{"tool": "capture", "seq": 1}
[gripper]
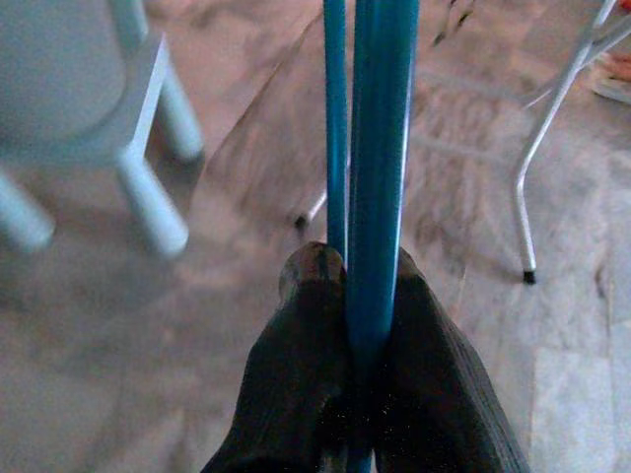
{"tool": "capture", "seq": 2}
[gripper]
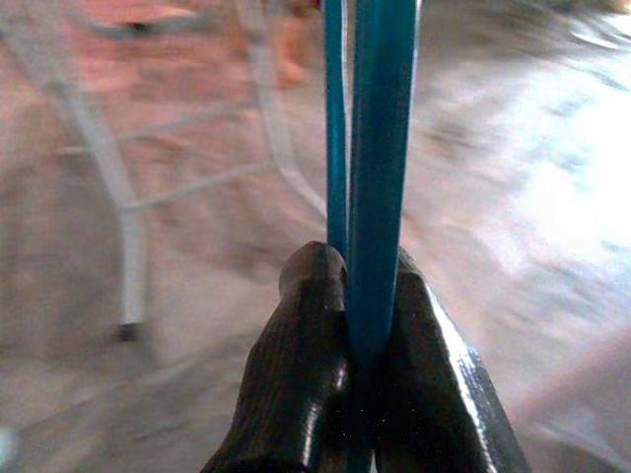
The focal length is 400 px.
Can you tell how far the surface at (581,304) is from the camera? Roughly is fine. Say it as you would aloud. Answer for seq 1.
Eight hundred twenty-seven millimetres

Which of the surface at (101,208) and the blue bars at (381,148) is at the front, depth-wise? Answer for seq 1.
The blue bars at (381,148)

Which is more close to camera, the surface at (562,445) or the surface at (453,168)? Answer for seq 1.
The surface at (562,445)

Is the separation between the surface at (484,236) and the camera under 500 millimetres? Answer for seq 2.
No

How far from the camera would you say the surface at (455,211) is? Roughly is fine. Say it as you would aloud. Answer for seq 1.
Eight hundred ninety-seven millimetres

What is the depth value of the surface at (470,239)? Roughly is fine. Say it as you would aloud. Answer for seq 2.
Nine hundred fifty-seven millimetres

